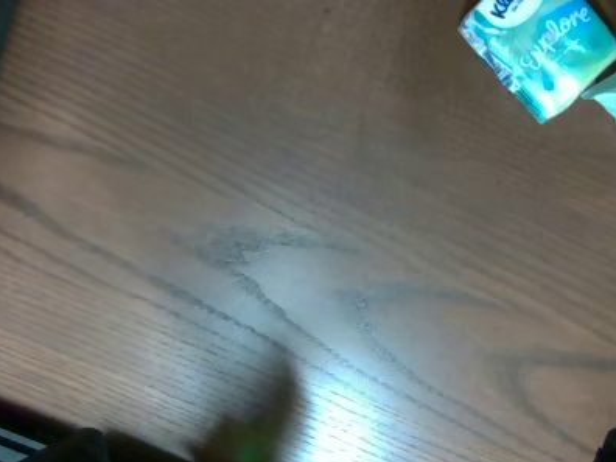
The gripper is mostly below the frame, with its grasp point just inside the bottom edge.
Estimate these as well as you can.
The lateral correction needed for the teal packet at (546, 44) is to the right.
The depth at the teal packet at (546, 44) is 26.9 cm.
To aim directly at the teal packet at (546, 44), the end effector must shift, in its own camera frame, up.
